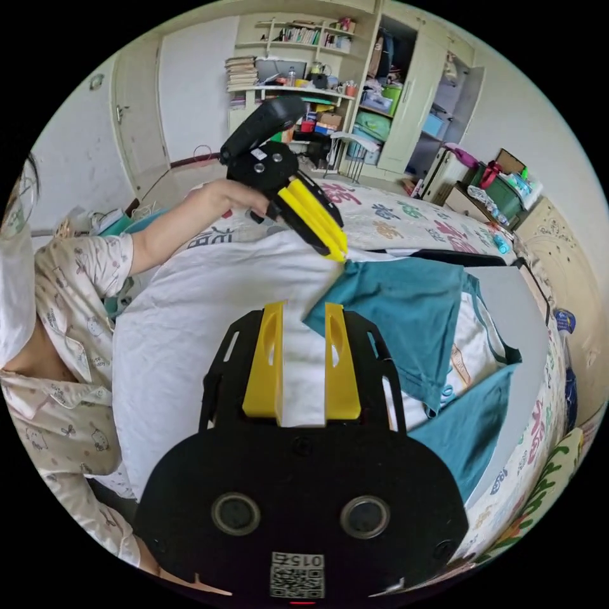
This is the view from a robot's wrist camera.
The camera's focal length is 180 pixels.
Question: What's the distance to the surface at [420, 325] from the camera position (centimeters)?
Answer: 25.9 cm.

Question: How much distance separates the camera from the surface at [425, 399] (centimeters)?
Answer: 19.9 cm.

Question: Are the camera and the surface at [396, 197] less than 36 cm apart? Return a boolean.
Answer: False

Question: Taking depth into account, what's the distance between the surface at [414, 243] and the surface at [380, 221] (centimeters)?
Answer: 10.9 cm.

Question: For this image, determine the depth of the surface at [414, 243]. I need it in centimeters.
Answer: 40.2 cm.

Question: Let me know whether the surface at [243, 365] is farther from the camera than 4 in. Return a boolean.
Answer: False

